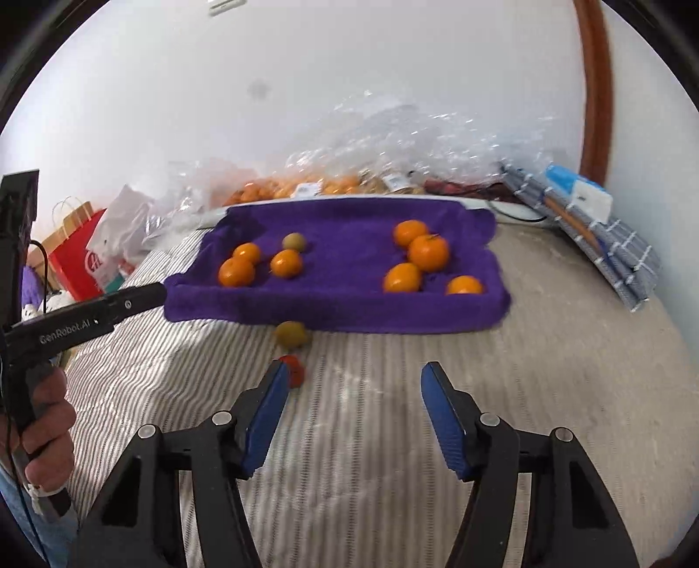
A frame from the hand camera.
Distance of the spot at (468, 402) from the lens? A rough figure will do. Reply in plain English.
Answer:
The depth of the spot at (468, 402) is 8 cm.
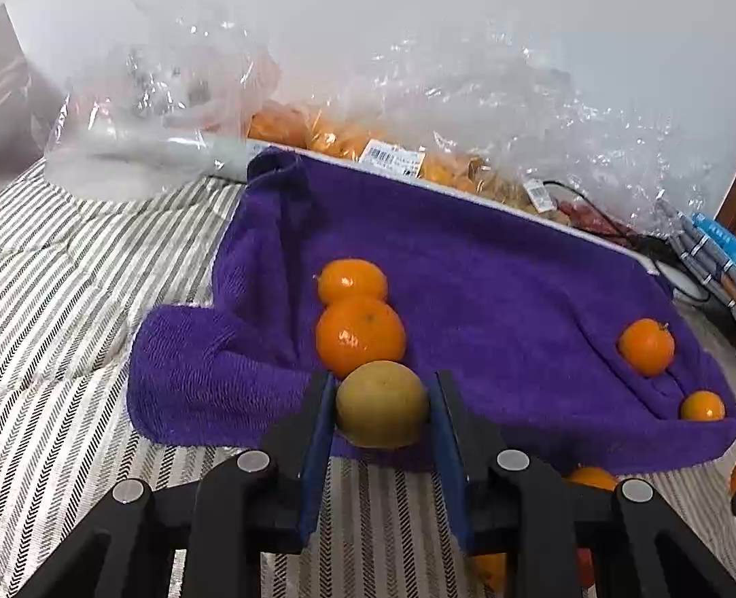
Distance of the spot at (303, 136) from the lens? A rough figure will do. Reply in plain English.
Answer:
The depth of the spot at (303, 136) is 38 cm.
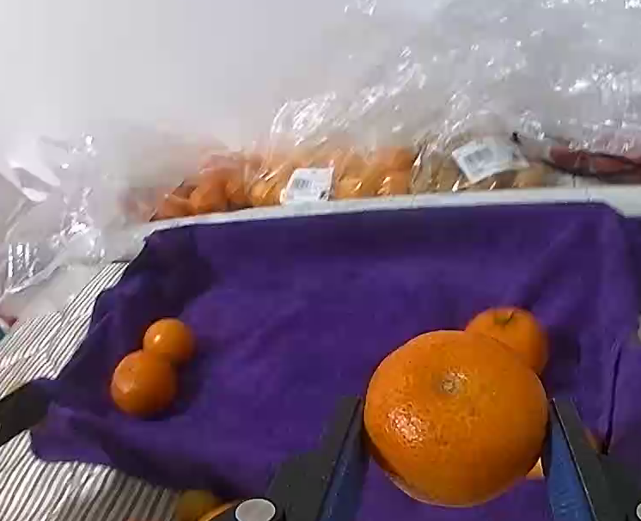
Distance of the spot at (449, 16) from the lens? A rough figure will do. Reply in plain English.
Answer:
The depth of the spot at (449, 16) is 43 cm.
